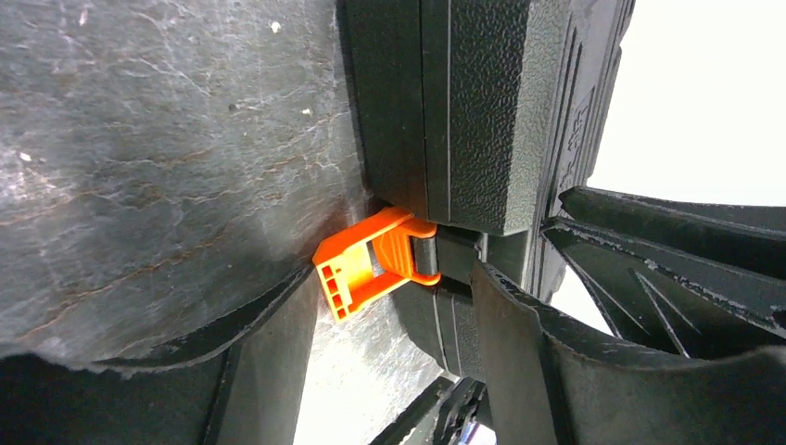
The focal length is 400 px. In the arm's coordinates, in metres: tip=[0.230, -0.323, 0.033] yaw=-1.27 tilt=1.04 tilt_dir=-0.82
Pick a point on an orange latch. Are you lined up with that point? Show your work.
Orange latch: at (353, 287)
Going straight down, the gripper lands at: (356, 259)
Error right in the image ≈ -0.003 m
Error up in the image ≈ -0.013 m
Image right, in the arm's axes = (cos(yaw), sin(yaw)) = (cos(-1.27), sin(-1.27)) = (0.296, -0.955)
Image up, in the arm's axes = (-sin(yaw), cos(yaw)) = (0.955, 0.296)
Move = error right × image right + error up × image up = -0.003 × (0.296, -0.955) + (-0.013) × (0.955, 0.296) = (-0.013, -0.001) m
New position = tip + move = (0.230, -0.323) + (-0.013, -0.001) = (0.217, -0.324) m
Length of the move = √((-0.013)² + (-0.001)²) = 0.013 m
Lined up (within 0.02 m)? 0.013 < 0.02, so yes
